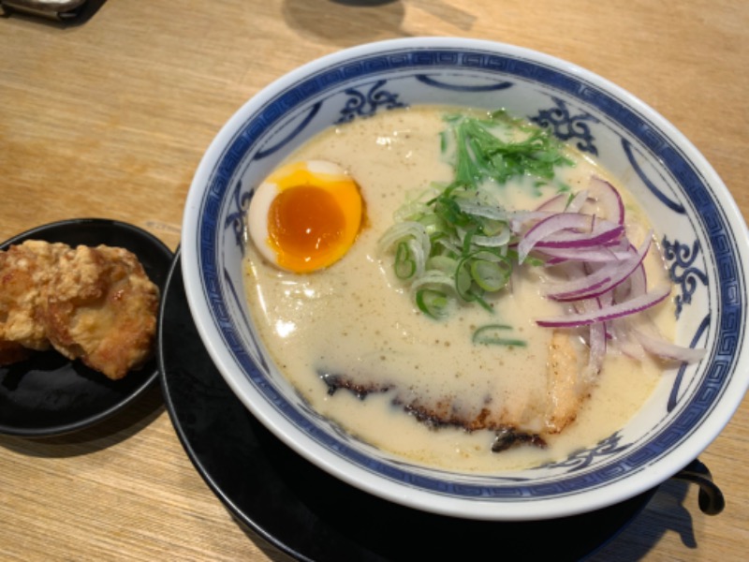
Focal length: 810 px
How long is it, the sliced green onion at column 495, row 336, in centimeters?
1.9 cm
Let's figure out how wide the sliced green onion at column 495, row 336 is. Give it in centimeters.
0.7 cm
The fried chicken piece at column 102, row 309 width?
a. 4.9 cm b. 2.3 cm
a
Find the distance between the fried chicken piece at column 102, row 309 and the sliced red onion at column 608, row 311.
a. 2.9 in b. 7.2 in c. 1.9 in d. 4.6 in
b
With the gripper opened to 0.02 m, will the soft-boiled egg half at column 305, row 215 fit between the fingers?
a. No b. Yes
a
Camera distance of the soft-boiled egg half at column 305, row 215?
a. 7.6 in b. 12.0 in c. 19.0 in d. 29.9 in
b
